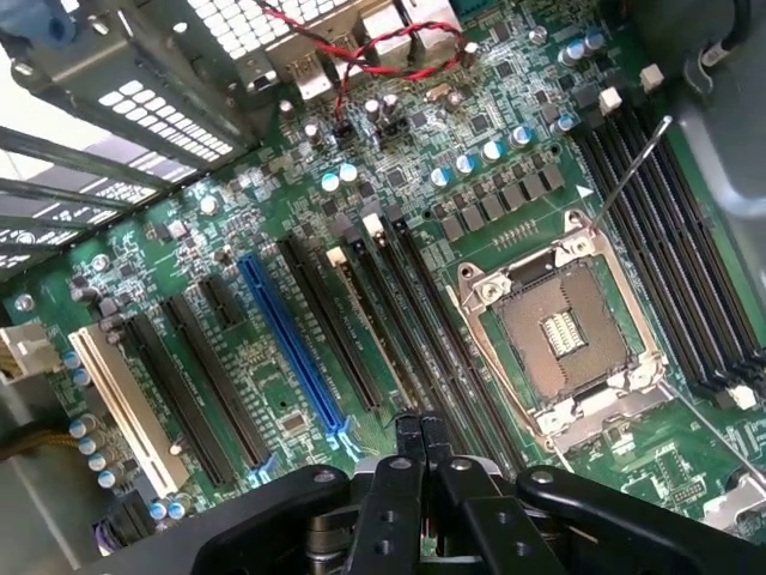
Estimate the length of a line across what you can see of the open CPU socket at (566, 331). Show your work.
Real span ≈ 7.6 cm
Opposite edges: (492, 368), (635, 298)
Apparent span = √((635 − 492)² + (368 − 298)²) = 159 px
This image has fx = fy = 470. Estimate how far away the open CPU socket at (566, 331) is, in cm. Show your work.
Depth = focal length × real span ÷ apparent span = 470 × 7.6 ÷ 159 = 22.5 cm
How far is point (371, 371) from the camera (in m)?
0.225
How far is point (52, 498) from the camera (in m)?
0.204
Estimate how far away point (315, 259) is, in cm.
22.0
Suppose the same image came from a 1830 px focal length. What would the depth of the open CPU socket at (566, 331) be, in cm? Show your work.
Depth = focal length × real span ÷ apparent span = 1830 × 7.6 ÷ 159 = 87.5 cm
